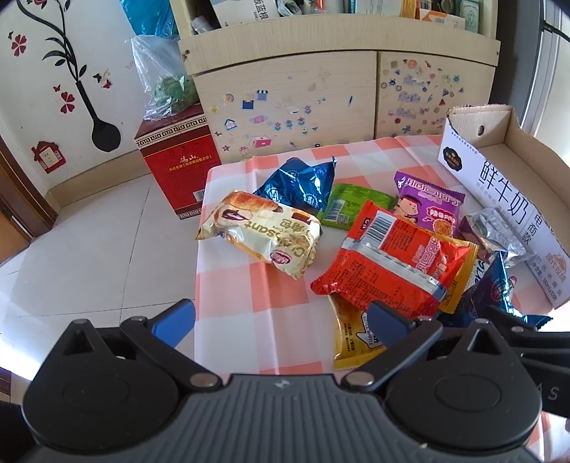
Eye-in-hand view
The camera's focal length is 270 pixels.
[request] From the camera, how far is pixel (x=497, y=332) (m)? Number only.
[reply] 0.069
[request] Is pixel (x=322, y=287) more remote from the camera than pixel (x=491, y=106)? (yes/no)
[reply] no
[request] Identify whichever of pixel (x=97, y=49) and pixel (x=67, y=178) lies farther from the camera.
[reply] pixel (x=67, y=178)
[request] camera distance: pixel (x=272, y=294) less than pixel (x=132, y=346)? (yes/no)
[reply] no
